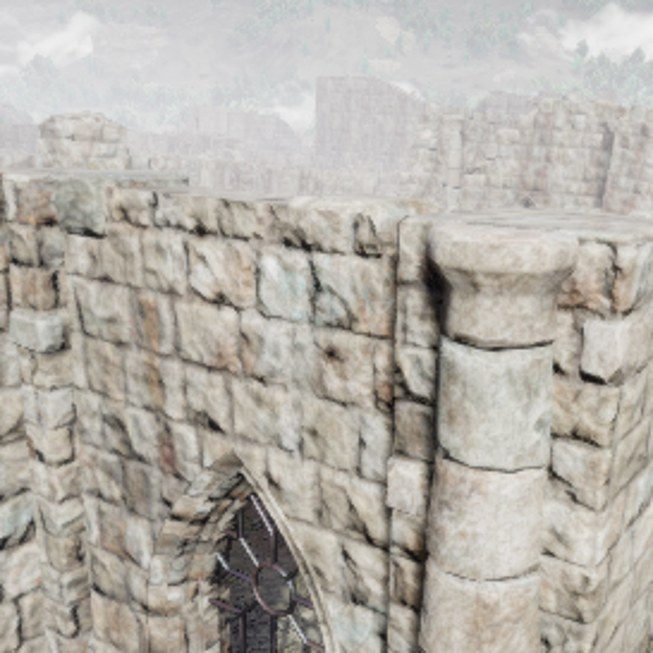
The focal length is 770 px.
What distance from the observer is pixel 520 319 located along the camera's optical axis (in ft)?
11.4

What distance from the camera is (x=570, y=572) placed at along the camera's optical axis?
377 cm

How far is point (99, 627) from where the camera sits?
7293 mm

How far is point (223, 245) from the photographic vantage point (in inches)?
211

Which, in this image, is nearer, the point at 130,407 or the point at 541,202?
the point at 130,407

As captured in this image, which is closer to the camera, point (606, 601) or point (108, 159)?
point (606, 601)

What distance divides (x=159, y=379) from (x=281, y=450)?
1267 mm

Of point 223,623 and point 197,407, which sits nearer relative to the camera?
point 197,407

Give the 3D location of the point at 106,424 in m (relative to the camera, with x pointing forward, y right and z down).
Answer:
(6.63, -1.73, 0.81)

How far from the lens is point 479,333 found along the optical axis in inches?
140

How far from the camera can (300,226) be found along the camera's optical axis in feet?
16.0

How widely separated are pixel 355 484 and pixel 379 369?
837mm

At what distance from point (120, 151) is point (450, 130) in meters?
13.4

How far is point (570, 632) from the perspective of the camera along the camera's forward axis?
3827mm

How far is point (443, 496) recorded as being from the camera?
3.93 meters

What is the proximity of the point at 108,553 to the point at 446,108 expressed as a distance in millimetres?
24403

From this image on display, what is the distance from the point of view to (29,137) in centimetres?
5206

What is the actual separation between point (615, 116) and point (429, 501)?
18114 millimetres

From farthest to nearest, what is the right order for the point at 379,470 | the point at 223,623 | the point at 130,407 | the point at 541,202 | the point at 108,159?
the point at 541,202 > the point at 108,159 > the point at 223,623 > the point at 130,407 > the point at 379,470

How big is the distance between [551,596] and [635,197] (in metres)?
17.4

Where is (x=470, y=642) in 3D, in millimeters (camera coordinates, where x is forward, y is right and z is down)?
(3910, 768, 1670)

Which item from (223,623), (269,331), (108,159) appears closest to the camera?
(269,331)

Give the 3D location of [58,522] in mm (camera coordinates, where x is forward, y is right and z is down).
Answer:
(6954, -2210, 1686)
